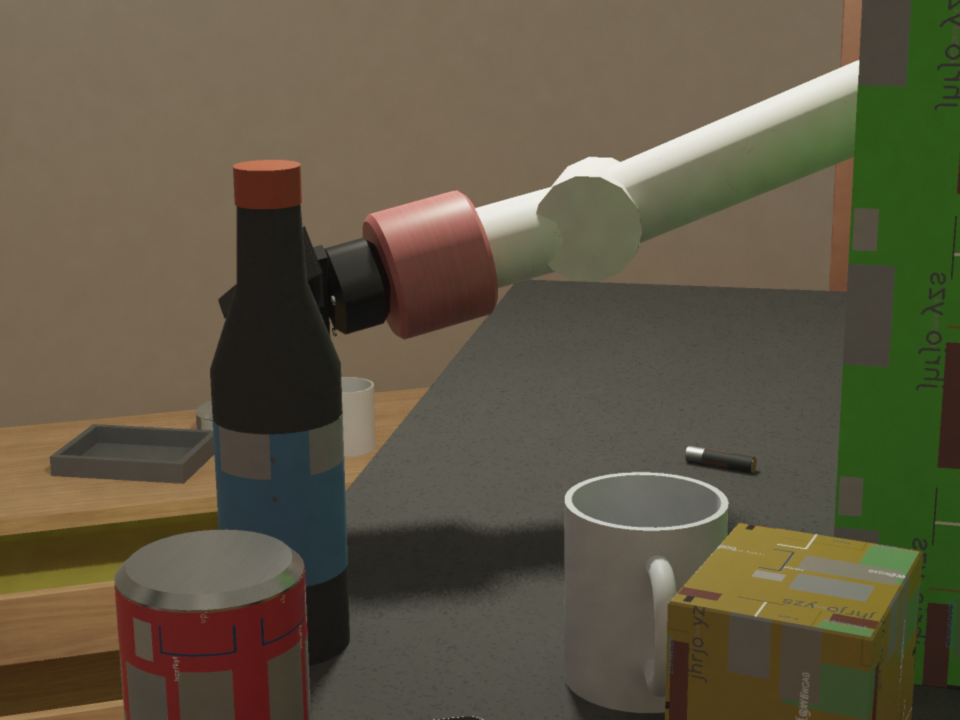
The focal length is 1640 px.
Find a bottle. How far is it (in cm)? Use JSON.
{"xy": [282, 402], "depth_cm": 73.0}
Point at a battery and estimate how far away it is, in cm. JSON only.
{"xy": [721, 459], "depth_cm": 102.0}
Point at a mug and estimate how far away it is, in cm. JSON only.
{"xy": [631, 579], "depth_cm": 70.5}
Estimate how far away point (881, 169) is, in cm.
68.6
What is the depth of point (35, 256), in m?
3.422
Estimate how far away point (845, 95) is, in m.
0.835
